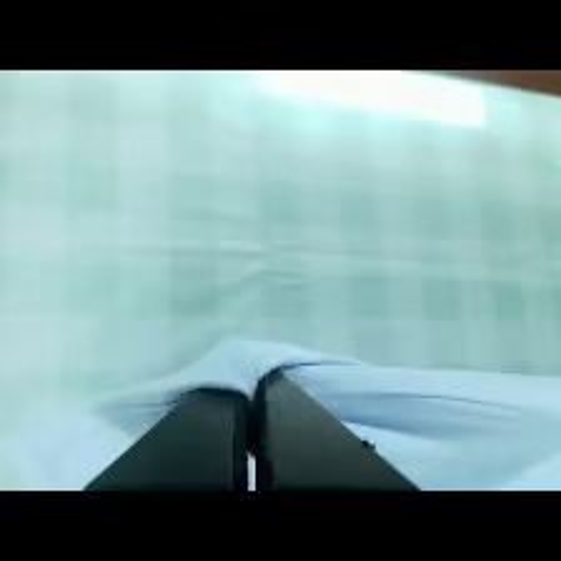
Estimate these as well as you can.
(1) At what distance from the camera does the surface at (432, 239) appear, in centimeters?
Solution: around 56.0 centimeters
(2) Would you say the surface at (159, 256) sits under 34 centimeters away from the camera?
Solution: no
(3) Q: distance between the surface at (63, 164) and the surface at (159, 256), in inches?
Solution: around 3.9 inches
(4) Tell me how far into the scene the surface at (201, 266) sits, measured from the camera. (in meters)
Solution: around 0.473 meters
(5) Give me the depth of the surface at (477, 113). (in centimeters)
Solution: around 61.5 centimeters
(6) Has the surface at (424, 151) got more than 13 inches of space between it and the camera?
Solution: yes
